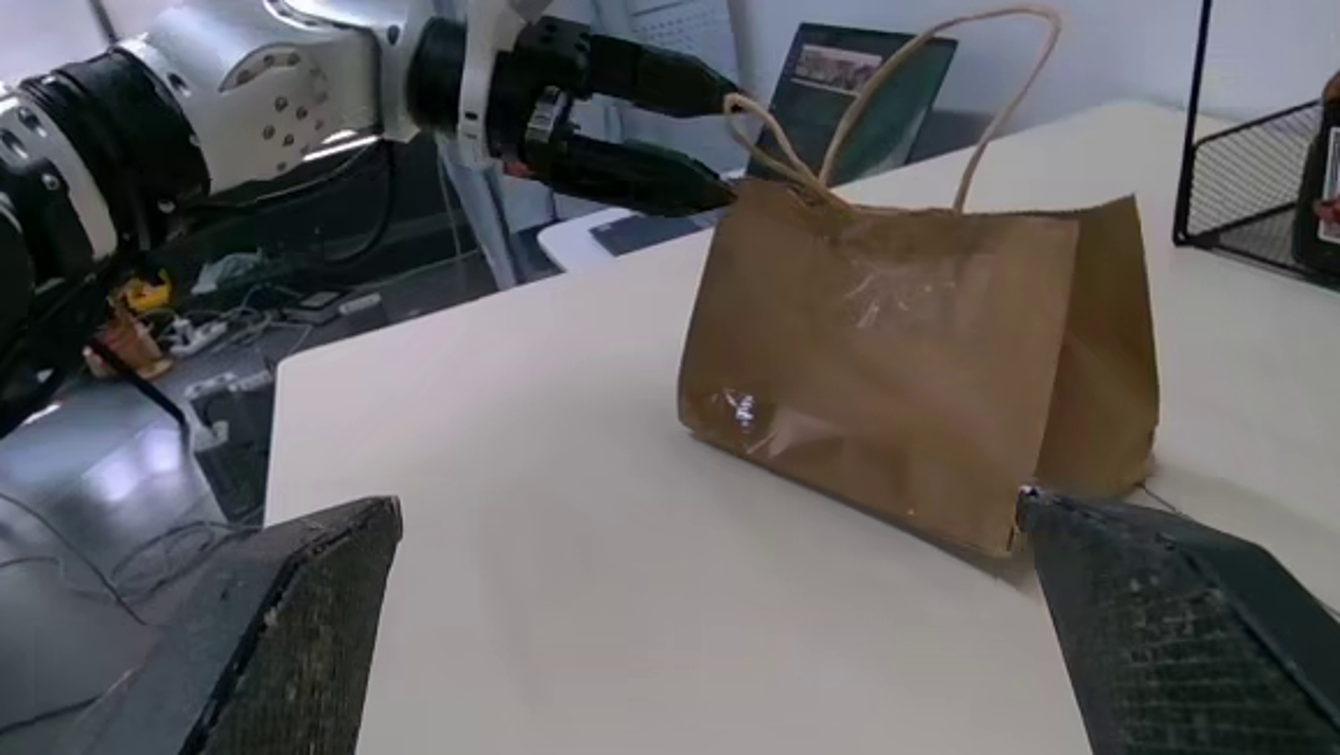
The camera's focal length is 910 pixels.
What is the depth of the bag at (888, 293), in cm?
40.2
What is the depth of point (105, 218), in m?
0.337
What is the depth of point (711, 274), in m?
0.453
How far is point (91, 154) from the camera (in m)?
0.330
